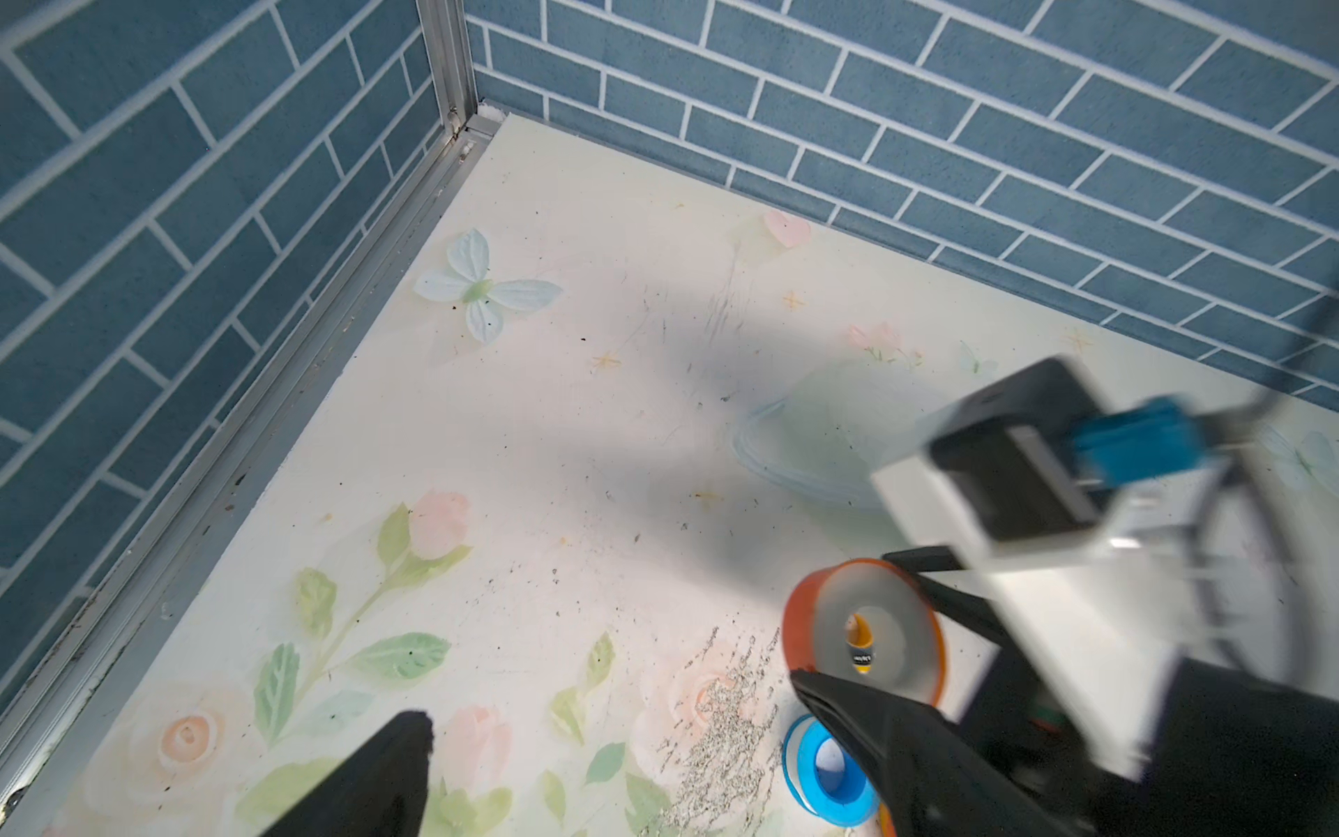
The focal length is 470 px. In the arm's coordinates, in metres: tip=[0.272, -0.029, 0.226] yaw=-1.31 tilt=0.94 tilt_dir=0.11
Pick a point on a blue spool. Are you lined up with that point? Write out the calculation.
Blue spool: pixel (848, 803)
Where the gripper would land if lowered straight down: (583, 701)
Error right in the picture ≈ 0.158 m
Error up in the picture ≈ -0.052 m
Picture right, in the arm's axes = (cos(yaw), sin(yaw)) = (cos(-1.31), sin(-1.31)) = (0.258, -0.966)
Picture up, in the arm's axes = (-sin(yaw), cos(yaw)) = (0.966, 0.258)
Move = error right × picture right + error up × picture up = 0.158 × (0.258, -0.966) + (-0.052) × (0.966, 0.258) = (-0.009, -0.166) m
New position = tip + move = (0.272, -0.029) + (-0.009, -0.166) = (0.263, -0.195) m
Distance to move = √((-0.009)² + (-0.166)²) = 0.166 m
Lined up (within 0.02 m)? 0.166 ≥ 0.02, so no
